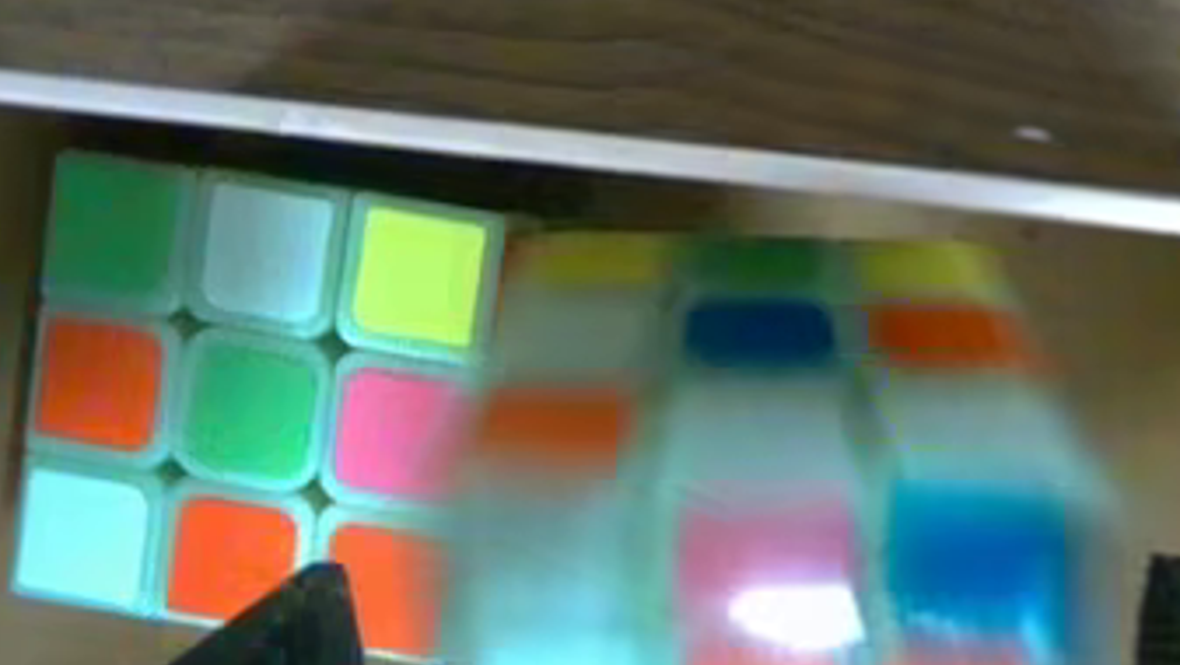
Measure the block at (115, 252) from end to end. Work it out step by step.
Real size ≈ 1.8 cm
Edge pixels: (109, 305), (126, 163)
Size in pixels = √((126 - 109)² + (305 - 163)²) = 143 px
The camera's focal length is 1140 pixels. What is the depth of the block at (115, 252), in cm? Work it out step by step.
Depth = focal length · real size / size in pixels = 1140 · 1.8 / 143 = 14.3 cm
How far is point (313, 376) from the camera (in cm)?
13.8
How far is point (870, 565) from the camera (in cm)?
10.5
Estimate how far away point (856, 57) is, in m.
0.192
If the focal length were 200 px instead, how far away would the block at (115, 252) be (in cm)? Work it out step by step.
Depth = focal length · real size / size in pixels = 200 · 1.8 / 143 = 2.5 cm
